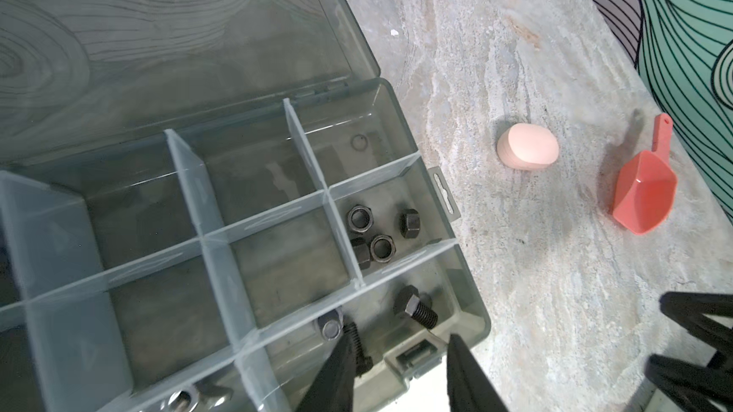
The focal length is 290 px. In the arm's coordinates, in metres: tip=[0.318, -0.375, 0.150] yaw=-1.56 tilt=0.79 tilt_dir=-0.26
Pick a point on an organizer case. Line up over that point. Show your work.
Organizer case: pixel (273, 272)
Where the gripper would land: (351, 307)
Gap right in the image: about -0.059 m
Gap up in the image: about 0.025 m
Image right, in the arm's axes = (cos(yaw), sin(yaw)) = (cos(-1.56), sin(-1.56)) = (0.011, -1.000)
Image up, in the arm's axes = (-sin(yaw), cos(yaw)) = (1.000, 0.011)
Move = gap right * image right + gap up * image up = -0.059 * (0.011, -1.000) + 0.025 * (1.000, 0.011) = (0.024, 0.059) m
New position = tip + move = (0.318, -0.375) + (0.024, 0.059) = (0.342, -0.316) m
Length of the move = sqrt(0.024^2 + 0.059^2) = 0.064 m
Lined up before moving (within 0.02 m)? 0.064 >= 0.02, so no
